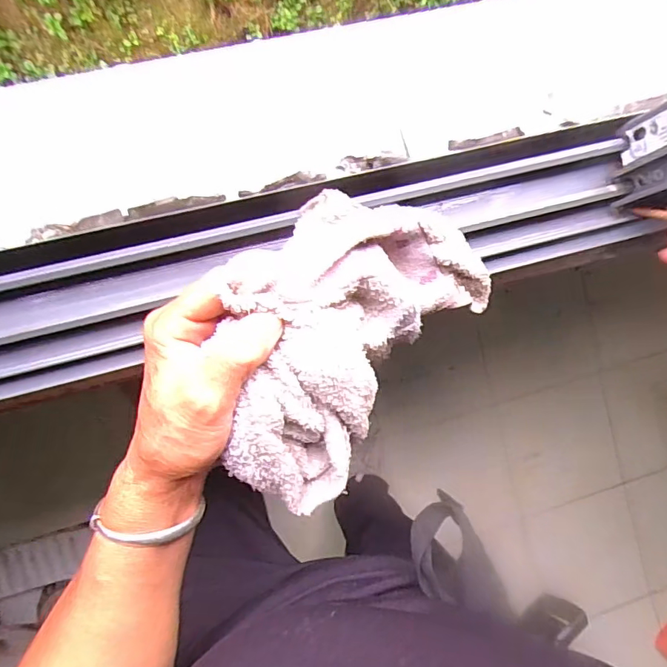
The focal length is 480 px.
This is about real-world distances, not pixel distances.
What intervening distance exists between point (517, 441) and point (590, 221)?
0.970 metres

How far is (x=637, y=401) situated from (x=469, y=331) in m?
0.491

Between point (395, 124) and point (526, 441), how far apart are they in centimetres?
107.5

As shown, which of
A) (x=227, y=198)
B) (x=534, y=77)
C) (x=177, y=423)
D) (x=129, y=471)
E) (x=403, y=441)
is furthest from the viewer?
(x=403, y=441)

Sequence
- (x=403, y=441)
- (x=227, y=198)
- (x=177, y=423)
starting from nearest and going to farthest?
(x=177, y=423) < (x=227, y=198) < (x=403, y=441)

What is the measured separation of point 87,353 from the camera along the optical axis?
0.626 m

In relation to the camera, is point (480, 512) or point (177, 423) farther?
point (480, 512)

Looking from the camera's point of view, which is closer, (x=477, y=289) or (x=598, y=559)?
(x=477, y=289)

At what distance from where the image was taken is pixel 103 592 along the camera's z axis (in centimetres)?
25.5

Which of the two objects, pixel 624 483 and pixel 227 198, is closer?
pixel 227 198

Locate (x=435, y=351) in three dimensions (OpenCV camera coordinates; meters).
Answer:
(0.258, 0.044, 1.223)

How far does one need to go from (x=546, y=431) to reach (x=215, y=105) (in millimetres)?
1174

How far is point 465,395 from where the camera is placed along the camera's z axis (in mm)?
1233

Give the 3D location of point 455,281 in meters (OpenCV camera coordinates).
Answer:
(0.080, -0.034, 0.318)

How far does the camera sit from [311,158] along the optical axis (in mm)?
332

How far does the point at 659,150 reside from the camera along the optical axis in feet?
1.059

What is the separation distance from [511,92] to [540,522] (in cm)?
117.0

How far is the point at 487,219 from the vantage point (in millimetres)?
360

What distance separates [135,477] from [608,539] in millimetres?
1422

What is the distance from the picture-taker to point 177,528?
270 millimetres

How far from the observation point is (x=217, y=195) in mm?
314

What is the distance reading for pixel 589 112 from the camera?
0.352m

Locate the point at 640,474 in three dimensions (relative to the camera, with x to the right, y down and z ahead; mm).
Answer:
(827, 381, 1302)
